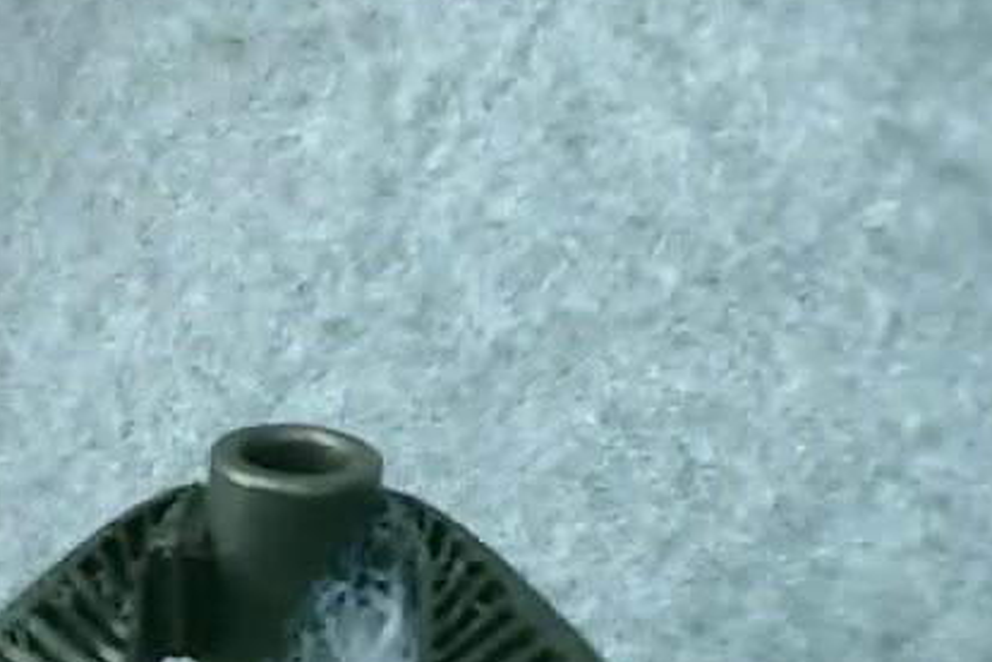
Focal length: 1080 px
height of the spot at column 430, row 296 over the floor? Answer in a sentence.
Relative to the floor, the height of the spot at column 430, row 296 is 0.0 cm.

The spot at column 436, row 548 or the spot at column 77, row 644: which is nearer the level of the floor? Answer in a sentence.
Of the spot at column 436, row 548 and the spot at column 77, row 644, the spot at column 436, row 548 is lower.

